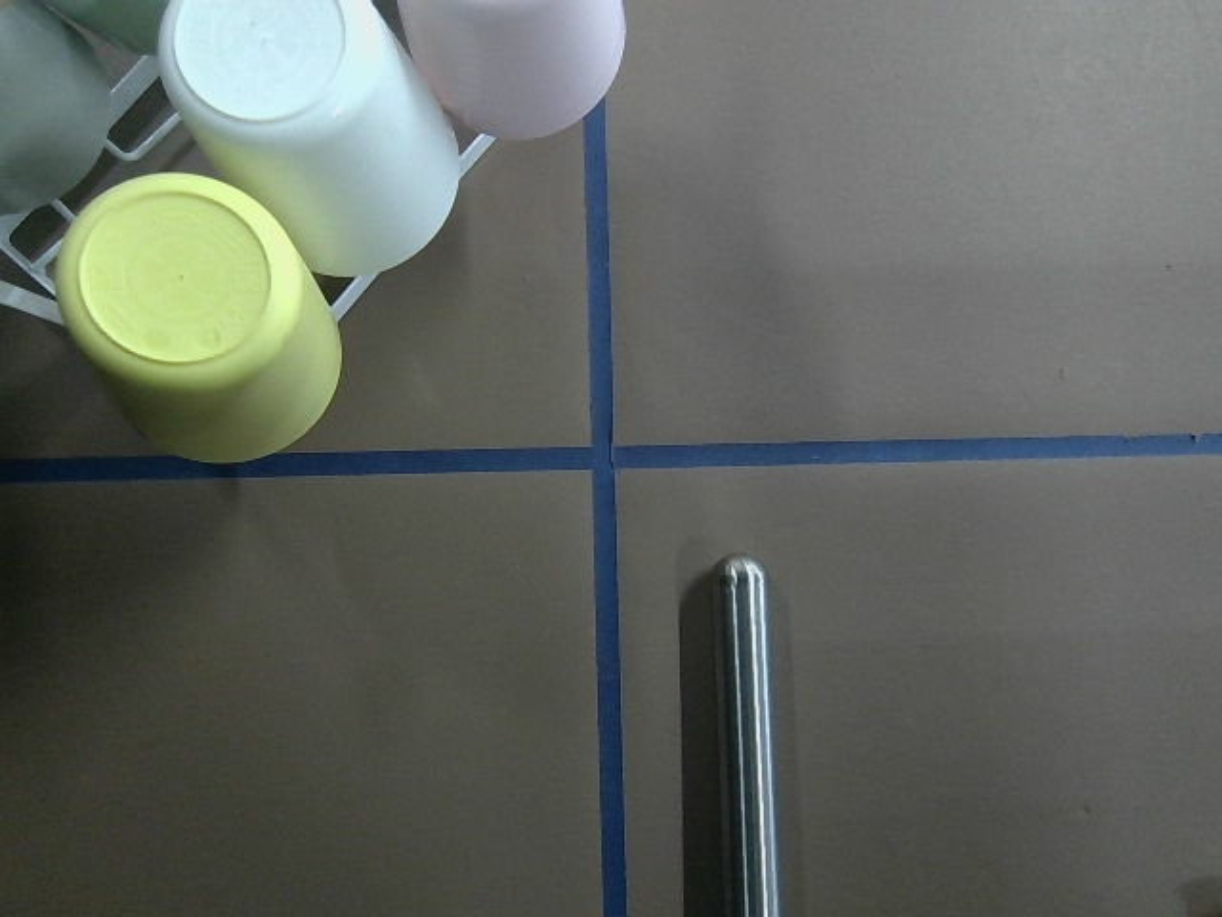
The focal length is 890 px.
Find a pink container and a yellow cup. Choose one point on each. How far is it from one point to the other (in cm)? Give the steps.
Pink container: at (520, 67), depth ≈ 27.2 cm
Yellow cup: at (193, 304), depth ≈ 22.1 cm
Gap across the image ≈ 11.2 cm
Depth gap = 27.2 - 22.1 = 5.1 cm
Total distance = √(gap across the image² + depth gap²) = √(11.2² + 5.1²) = 12.3 cm
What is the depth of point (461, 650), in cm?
37.3
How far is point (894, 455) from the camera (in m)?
0.389
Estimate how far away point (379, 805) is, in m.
0.367
